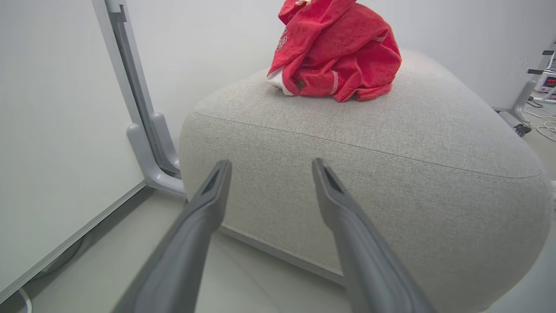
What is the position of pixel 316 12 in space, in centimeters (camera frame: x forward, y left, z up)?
(30.9, -5.6, 20.2)

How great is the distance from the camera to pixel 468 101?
0.329m

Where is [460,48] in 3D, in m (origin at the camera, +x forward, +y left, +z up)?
(0.825, -0.734, 0.407)

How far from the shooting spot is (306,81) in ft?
1.085

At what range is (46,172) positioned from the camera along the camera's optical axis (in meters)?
0.382

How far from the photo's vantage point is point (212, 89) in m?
0.818

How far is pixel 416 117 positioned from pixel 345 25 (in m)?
0.155

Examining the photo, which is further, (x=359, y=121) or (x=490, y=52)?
(x=490, y=52)

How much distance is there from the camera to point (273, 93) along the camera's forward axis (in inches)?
14.45

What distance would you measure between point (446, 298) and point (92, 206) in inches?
27.24

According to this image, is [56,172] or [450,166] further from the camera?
[56,172]

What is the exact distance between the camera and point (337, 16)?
27.9cm

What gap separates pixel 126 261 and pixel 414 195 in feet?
1.957

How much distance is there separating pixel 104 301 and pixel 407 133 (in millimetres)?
624

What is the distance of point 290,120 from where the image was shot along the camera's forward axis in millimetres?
309

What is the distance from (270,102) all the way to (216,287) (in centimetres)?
39.4

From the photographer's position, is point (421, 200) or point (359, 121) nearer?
point (421, 200)

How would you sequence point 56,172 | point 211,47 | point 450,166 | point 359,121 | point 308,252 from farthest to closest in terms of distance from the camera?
point 211,47, point 56,172, point 308,252, point 359,121, point 450,166

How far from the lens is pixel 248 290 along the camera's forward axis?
43.3 cm

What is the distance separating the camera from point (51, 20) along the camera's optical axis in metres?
0.345

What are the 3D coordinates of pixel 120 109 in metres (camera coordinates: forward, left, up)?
(0.502, 0.380, 0.095)

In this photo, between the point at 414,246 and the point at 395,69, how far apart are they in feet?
0.819

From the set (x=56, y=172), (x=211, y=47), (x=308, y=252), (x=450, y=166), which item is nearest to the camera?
(x=450, y=166)
